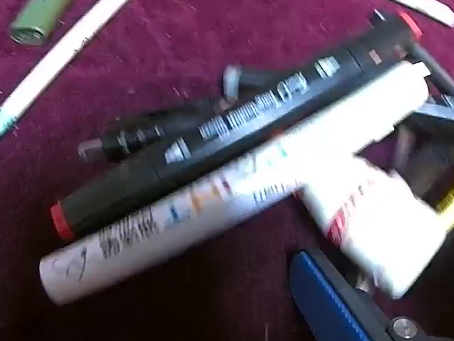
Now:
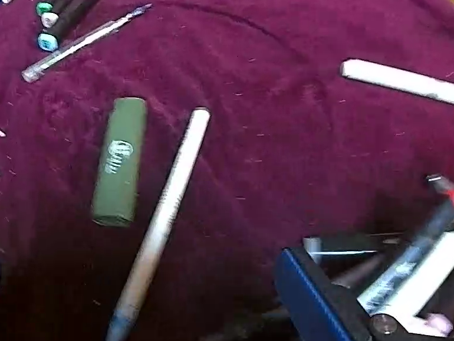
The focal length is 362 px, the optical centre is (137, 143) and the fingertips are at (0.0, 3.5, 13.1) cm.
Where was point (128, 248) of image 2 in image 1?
[35, 61]
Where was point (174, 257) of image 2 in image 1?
[81, 73]
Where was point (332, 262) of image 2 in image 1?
[247, 87]
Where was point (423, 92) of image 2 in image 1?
[407, 3]
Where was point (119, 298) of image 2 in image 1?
[10, 100]
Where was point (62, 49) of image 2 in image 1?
out of view
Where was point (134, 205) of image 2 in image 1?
[53, 26]
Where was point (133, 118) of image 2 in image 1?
out of view
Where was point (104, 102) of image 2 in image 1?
out of view
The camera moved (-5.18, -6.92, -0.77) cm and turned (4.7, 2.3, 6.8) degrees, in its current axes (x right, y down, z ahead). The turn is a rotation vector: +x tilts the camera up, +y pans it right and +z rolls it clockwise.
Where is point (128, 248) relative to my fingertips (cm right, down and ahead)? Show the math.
Match in image 1: (35, 61)
Lens distortion: small
With the camera's turn undone = (35, 61) rotated by (-4.7, -2.3, -6.8) degrees = (13, 104)
Parallax in y = 104 - 248 = -144 px
Pixels from centre = 104 - 143 = -39 px
Depth = (focal length * move down - pixels from centre * move ahead) / parallax = (362 * (-6.92) - (-39) * (-0.77)) / (-144) = (-2505.04 - 30.03) / (-144) = -2535.07 / (-144) = 17.6 cm
Right of the camera ~ -0.4 cm
Down from the camera ~ 5.3 cm
Offset = (right, down, depth) - fingertips = (-0.4, 5.3, 17.6) - (0.0, 3.5, 13.1) = (-0.4, 1.8, 4.5) cm
If I closed now, would that point be between the fingertips? no
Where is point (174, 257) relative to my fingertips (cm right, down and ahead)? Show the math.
Match in image 1: (81, 73)
Lens distortion: small
With the camera's turn undone = (81, 73) rotated by (-4.7, -2.3, -6.8) degrees = (61, 111)
Parallax in y = 111 - 257 = -146 px
Pixels from centre = 111 - 143 = -32 px
Depth = (focal length * move down - pixels from centre * move ahead) / parallax = (362 * (-6.92) - (-32) * (-0.77)) / (-146) = (-2505.04 - 24.64) / (-146) = -2529.68 / (-146) = 17.3 cm
Right of the camera ~ 1.9 cm
Down from the camera ~ 5.6 cm
Offset = (right, down, depth) - fingertips = (1.9, 5.6, 17.3) - (0.0, 3.5, 13.1) = (1.9, 2.1, 4.2) cm
If I closed now, would that point be between the fingertips? no
